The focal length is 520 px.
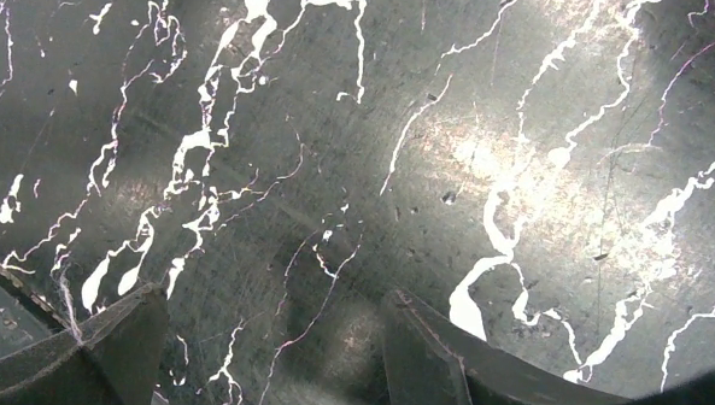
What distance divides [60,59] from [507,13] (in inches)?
8.06

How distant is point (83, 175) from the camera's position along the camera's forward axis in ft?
0.781

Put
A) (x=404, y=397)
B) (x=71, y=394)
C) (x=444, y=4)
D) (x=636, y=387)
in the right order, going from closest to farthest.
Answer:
(x=71, y=394), (x=404, y=397), (x=636, y=387), (x=444, y=4)

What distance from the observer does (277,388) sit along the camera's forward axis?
215 mm

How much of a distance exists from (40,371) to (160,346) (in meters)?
0.063

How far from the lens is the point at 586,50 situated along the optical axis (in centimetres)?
20.8

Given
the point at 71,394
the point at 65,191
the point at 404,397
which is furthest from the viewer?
the point at 65,191

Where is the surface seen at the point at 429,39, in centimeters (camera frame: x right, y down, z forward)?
(2.8, -6.5, 21.7)

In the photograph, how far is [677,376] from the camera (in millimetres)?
193

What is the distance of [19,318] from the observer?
0.240 metres

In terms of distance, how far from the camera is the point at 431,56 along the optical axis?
0.216 meters

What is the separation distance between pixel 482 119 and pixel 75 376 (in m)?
0.172

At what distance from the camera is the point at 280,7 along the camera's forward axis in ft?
0.750

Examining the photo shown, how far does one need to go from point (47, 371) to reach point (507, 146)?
0.176 meters

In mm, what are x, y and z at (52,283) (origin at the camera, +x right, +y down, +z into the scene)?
(-149, 39, 236)

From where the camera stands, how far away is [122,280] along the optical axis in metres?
0.230

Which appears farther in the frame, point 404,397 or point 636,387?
point 636,387

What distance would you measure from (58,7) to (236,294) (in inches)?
6.63

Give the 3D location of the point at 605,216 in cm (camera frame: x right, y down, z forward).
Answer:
(9.0, 0.6, 20.1)

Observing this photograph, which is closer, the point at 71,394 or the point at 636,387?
the point at 71,394

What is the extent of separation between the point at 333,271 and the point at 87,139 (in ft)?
0.444

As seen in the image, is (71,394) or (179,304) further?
(179,304)

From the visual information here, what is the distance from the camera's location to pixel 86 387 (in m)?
0.084
